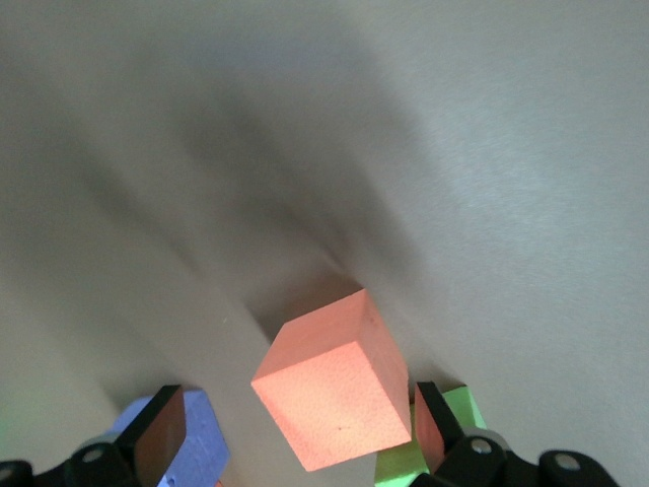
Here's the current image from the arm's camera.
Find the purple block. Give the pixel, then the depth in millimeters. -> column 199, row 445, 259 mm
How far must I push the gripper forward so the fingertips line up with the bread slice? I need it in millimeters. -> There isn't a bread slice in this view.
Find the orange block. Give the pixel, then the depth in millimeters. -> column 334, row 391, 192 mm
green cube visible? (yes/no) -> yes
